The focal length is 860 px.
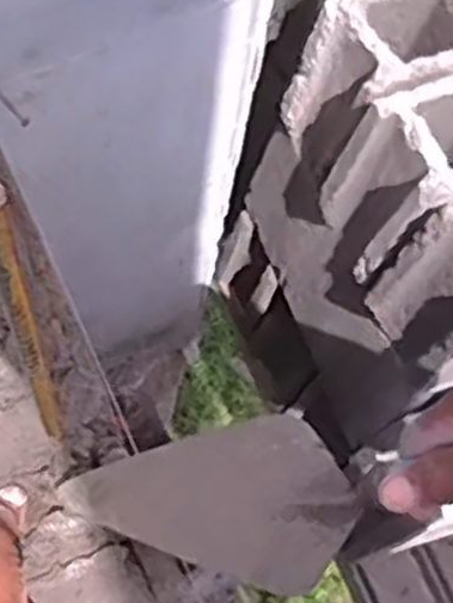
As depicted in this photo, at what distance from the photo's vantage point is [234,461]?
0.528m

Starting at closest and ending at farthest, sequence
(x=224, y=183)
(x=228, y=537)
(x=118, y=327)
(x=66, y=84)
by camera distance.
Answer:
(x=228, y=537), (x=66, y=84), (x=224, y=183), (x=118, y=327)

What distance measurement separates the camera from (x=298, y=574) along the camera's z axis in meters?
0.497

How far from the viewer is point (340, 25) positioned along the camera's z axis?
3.305ft

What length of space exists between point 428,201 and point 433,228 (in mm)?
28

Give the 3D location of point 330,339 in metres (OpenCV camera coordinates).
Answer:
(0.138, 0.054, 1.194)

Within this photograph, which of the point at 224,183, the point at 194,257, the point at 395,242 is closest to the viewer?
the point at 395,242

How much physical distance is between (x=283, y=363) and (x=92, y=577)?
89.0 cm

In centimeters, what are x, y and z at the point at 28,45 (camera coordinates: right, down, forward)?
(-15.3, -19.4, 68.2)

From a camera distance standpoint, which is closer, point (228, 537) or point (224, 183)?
point (228, 537)

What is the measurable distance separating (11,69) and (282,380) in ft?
2.770

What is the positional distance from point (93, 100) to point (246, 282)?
26.99 inches

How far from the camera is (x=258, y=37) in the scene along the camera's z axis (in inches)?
32.48

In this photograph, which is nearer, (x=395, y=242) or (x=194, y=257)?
(x=395, y=242)

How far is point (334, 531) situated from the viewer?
1.664 feet

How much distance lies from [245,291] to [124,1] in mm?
822

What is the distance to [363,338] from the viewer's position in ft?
3.636

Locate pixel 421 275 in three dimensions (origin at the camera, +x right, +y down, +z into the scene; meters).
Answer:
(0.198, -0.023, 0.938)

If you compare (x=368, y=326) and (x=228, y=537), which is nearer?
(x=228, y=537)

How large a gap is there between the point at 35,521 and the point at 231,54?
1.598ft

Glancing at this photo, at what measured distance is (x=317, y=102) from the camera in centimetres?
110.5

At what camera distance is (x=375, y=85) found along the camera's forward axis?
96.8cm

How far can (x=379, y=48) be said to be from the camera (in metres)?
0.992
